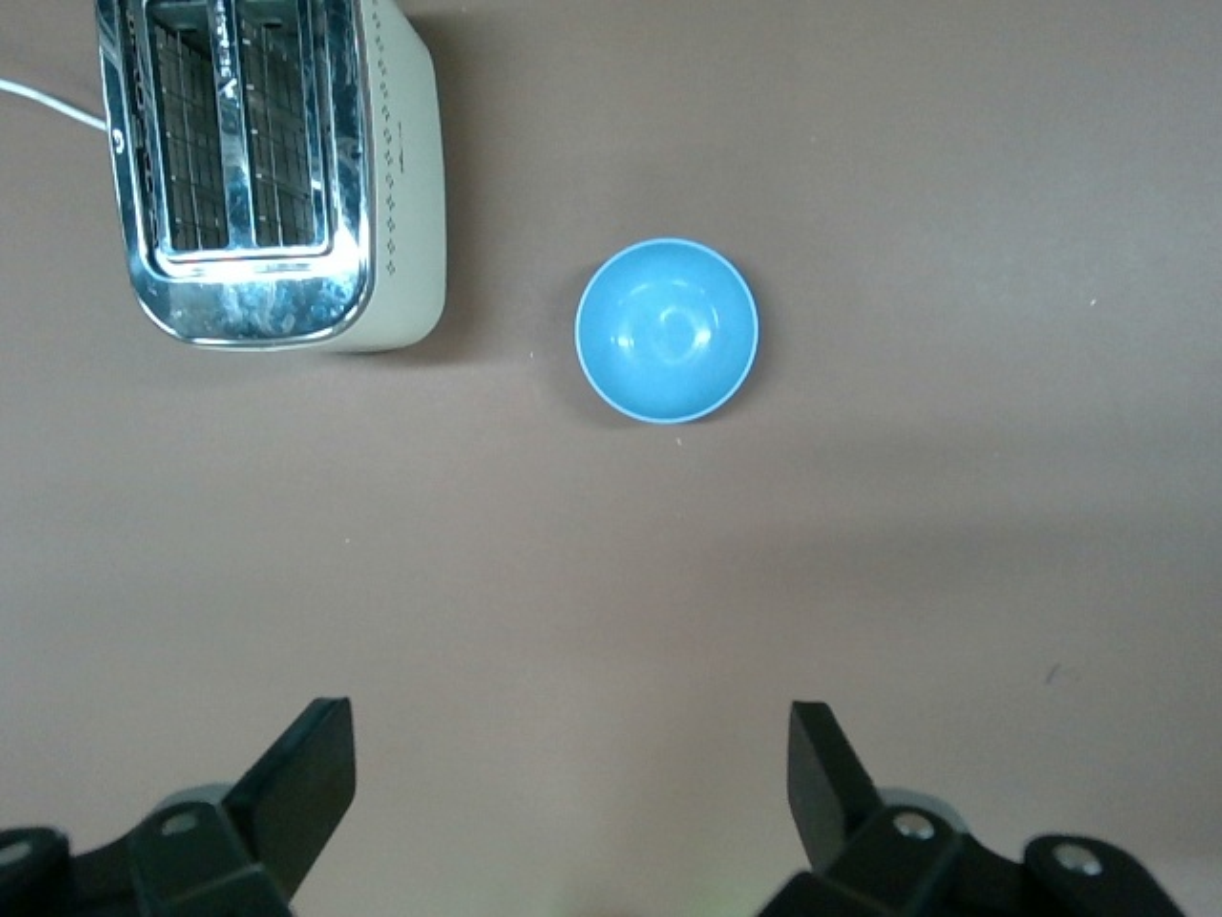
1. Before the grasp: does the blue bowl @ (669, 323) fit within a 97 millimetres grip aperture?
nope
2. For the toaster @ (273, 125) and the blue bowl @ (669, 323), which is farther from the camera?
the blue bowl
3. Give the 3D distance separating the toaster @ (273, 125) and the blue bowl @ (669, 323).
about 30.1 centimetres
